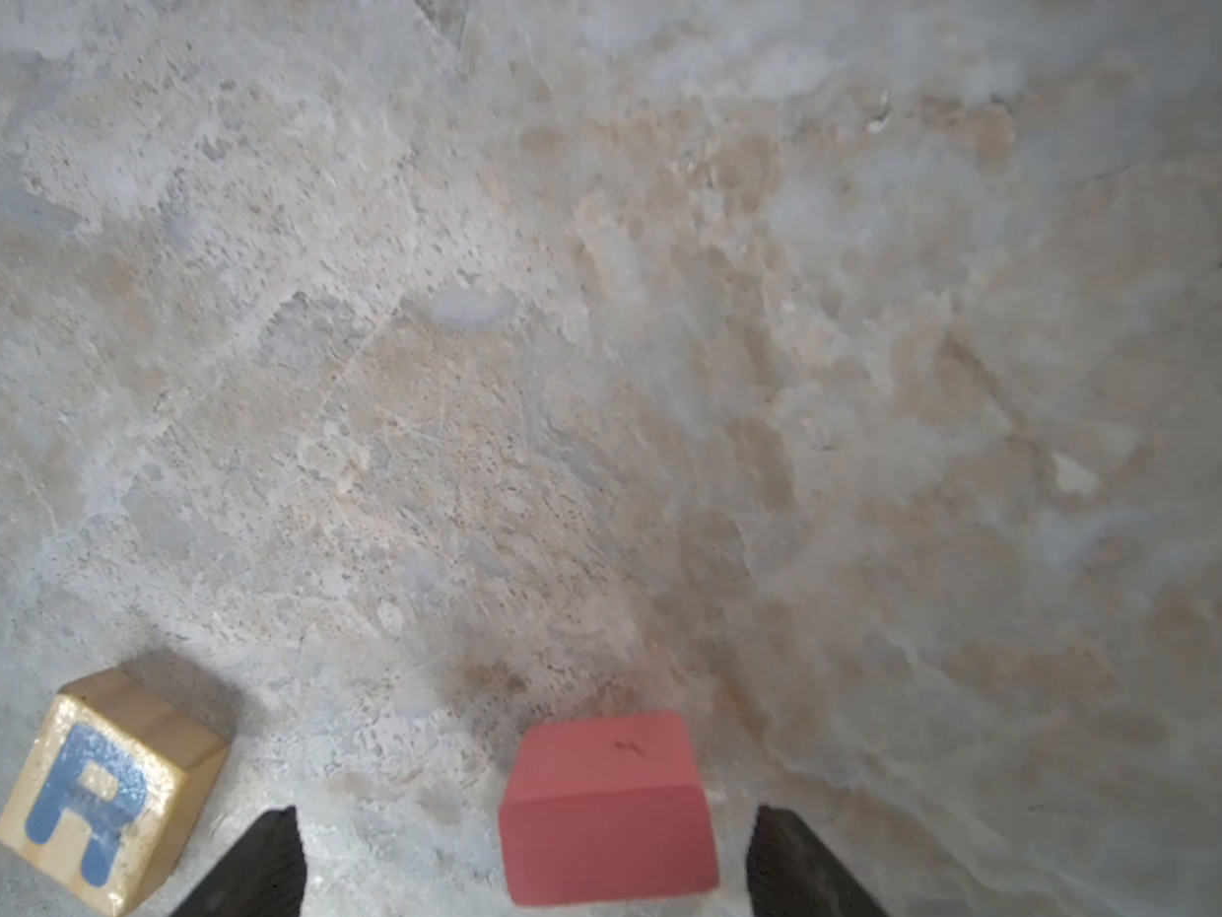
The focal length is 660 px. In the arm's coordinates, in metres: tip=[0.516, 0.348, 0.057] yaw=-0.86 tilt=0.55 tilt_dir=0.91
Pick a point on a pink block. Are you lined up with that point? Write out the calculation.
Pink block: at (607, 809)
Where the gripper would land: (515, 843)
Error right in the picture ≈ 0.014 m
Error up in the picture ≈ 0.005 m
Picture right, in the arm's axes = (cos(yaw), sin(yaw)) = (cos(-0.86), sin(-0.86)) = (0.652, -0.758)
Picture up, in the arm's axes = (-sin(yaw), cos(yaw)) = (0.758, 0.652)
Move = error right · picture right + error up · picture up = 0.014 · (0.652, -0.758) + 0.005 · (0.758, 0.652) = (0.013, -0.007) m
Target = tip + move = (0.516, 0.348) + (0.013, -0.007) = (0.529, 0.341) m
Length of the move = √(0.013² + (-0.007)²) = 0.015 m
Lined up (within 0.02 m)? 0.015 < 0.02, so yes
